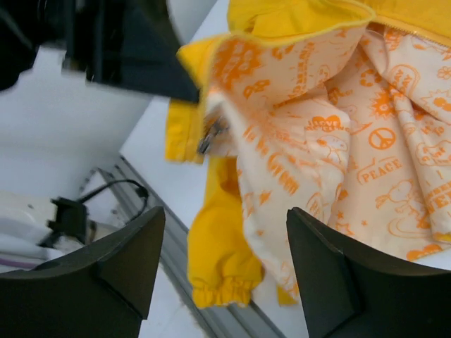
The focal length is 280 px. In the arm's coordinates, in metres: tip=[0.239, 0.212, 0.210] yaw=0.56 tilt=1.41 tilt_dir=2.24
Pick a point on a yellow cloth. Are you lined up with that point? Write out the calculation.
Yellow cloth: at (224, 270)
Where the gripper would land if lowered straight down: (344, 272)
Offset right in the picture ≈ -0.130 m
Offset up in the picture ≈ 0.009 m
Picture right, in the arm's axes = (cos(yaw), sin(yaw)) = (cos(0.56), sin(0.56)) = (0.847, 0.531)
Picture up, in the arm's axes = (-sin(yaw), cos(yaw)) = (-0.531, 0.847)
Move = offset right × picture right + offset up × picture up = -0.130 × (0.847, 0.531) + 0.009 × (-0.531, 0.847) = (-0.115, -0.061) m
New position = tip + move = (0.239, 0.212) + (-0.115, -0.061) = (0.124, 0.151) m
Distance to move = √((-0.115)² + (-0.061)²) = 0.130 m
Lined up (within 0.02 m)? 0.130 ≥ 0.02, so no
